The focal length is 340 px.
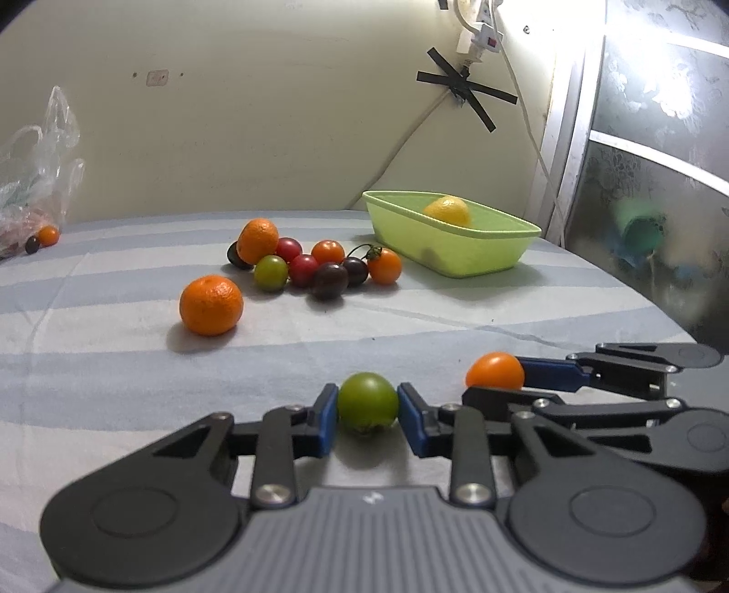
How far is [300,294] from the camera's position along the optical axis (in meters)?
0.252

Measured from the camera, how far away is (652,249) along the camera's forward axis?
0.473m

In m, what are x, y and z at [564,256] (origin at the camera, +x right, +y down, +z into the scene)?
(0.311, -0.094, 0.483)

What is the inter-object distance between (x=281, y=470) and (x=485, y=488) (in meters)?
0.045

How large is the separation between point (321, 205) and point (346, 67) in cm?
23.5

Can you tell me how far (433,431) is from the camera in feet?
0.340

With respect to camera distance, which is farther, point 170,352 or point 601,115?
point 601,115

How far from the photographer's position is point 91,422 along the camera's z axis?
4.65 inches

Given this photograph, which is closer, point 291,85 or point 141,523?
point 141,523

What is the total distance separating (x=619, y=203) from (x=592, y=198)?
66 millimetres

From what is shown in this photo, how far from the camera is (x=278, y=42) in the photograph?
0.363m

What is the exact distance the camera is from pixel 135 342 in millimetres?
174

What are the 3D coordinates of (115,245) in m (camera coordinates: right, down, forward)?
(-0.291, -0.078, 0.296)

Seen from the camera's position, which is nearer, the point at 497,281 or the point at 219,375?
the point at 219,375

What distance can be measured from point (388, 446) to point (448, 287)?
18.7 cm

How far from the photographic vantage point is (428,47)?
437mm

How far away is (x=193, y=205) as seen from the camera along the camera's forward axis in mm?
449

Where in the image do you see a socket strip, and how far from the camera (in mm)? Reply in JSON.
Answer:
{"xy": [479, 33], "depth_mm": 382}
